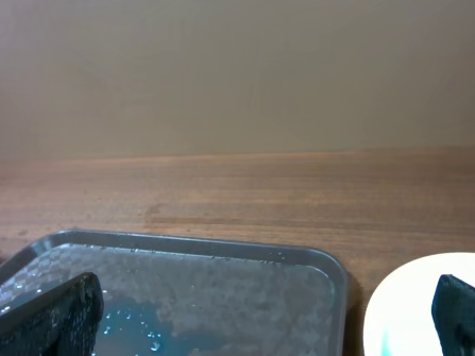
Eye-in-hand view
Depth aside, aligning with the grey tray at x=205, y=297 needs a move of 63mm to the left and 189mm down.
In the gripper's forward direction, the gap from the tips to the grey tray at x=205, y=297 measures 182mm.
